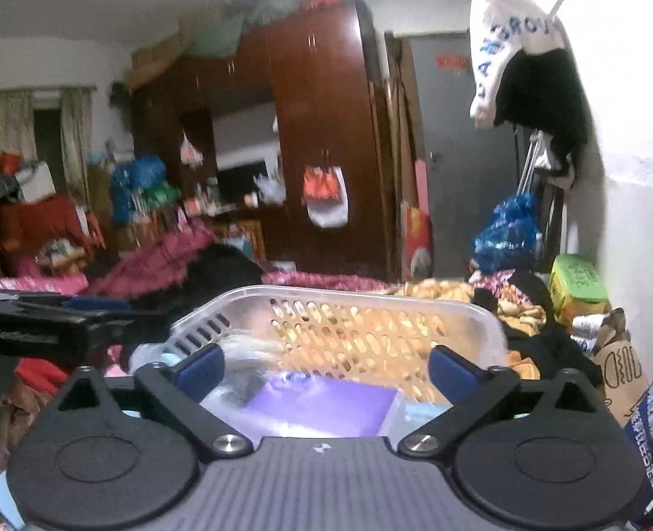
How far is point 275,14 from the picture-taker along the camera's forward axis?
84.32 inches

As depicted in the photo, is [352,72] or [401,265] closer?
[352,72]

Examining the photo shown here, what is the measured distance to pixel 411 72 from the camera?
2275 millimetres

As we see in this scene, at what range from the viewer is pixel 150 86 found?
2.789 meters

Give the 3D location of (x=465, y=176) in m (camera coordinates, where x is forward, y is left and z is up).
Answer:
(2.362, -1.101, 0.711)

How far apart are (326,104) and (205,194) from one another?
5.273 feet

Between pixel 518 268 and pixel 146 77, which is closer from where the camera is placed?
pixel 518 268

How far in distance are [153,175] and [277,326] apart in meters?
3.079

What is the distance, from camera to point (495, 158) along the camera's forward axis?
224.4cm

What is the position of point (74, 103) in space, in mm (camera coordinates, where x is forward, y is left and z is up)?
(2567, 2913, 1890)

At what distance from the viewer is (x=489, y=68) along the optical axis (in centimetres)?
84.6

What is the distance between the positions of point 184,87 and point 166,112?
0.345m

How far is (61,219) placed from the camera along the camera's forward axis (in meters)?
2.334

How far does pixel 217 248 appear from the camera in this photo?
1.481 metres

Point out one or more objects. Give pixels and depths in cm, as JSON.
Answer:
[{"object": "brown wardrobe", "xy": [323, 131], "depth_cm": 235.7}, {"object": "purple flat pack", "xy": [326, 405], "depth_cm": 24.1}, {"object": "blue bag", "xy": [511, 236], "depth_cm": 131.1}, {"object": "green box", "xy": [576, 284], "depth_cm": 82.9}]

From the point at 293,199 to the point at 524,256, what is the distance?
1.839 meters

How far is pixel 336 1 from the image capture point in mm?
1963

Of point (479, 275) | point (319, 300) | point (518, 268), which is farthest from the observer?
point (479, 275)
